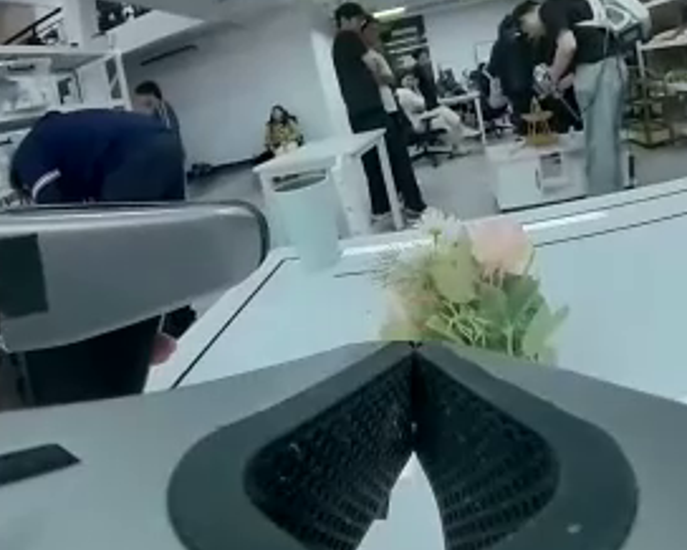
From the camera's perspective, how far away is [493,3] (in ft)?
11.785

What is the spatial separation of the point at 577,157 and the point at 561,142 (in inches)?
5.86

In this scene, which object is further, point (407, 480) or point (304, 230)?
point (304, 230)

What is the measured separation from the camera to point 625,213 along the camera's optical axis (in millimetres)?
435

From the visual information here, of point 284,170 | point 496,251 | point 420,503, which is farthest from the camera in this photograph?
point 284,170

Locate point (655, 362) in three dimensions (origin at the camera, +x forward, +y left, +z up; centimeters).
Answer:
(23.4, -22.2, -8.0)

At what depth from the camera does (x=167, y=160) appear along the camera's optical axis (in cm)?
156.9

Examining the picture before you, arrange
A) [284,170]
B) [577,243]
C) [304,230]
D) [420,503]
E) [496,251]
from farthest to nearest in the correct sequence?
[284,170] → [304,230] → [577,243] → [496,251] → [420,503]

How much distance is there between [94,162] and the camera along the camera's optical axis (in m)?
1.399

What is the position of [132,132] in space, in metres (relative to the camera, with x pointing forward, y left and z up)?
(1.451, 0.895, 0.533)

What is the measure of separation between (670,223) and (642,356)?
0.804 ft

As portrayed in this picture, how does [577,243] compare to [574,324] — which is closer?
[574,324]

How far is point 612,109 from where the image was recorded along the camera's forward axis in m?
1.547

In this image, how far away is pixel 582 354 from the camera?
0.273 meters

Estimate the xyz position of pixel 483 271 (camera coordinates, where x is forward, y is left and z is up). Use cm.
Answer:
(27.0, -10.1, 0.0)

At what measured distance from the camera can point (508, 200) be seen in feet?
7.524

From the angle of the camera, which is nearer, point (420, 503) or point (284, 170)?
point (420, 503)

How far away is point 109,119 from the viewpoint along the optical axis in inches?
55.59

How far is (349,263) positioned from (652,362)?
0.383m

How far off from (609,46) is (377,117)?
5.573 ft

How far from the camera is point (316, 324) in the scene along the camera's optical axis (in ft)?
1.394

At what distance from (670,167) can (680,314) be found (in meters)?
3.021

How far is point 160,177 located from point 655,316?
170.6cm
